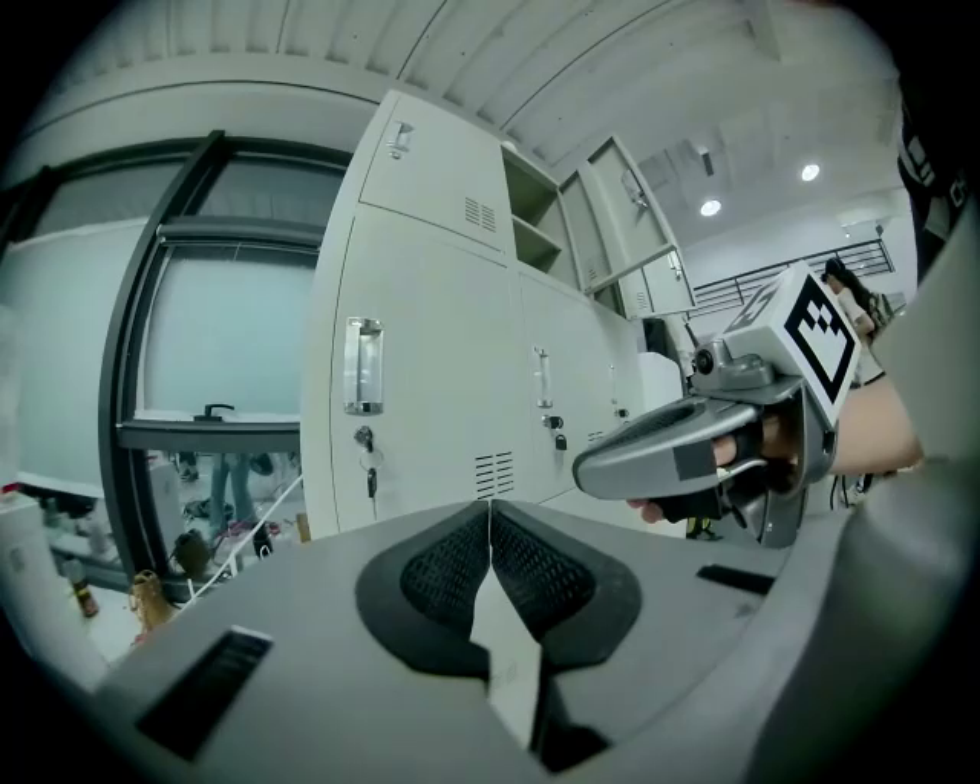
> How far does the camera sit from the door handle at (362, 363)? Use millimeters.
It's 239 millimeters away.
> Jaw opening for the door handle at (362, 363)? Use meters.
Close to 0.043 meters.
